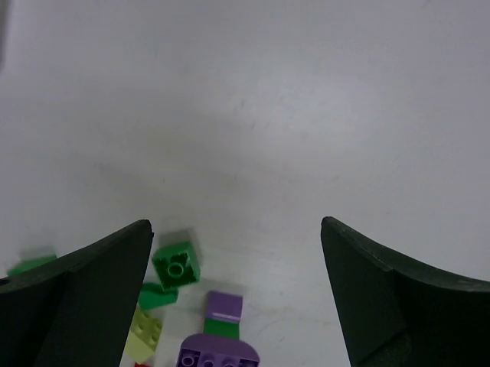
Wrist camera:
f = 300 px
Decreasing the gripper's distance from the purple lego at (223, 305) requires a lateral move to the left.
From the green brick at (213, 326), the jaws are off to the right as seen in the photo.
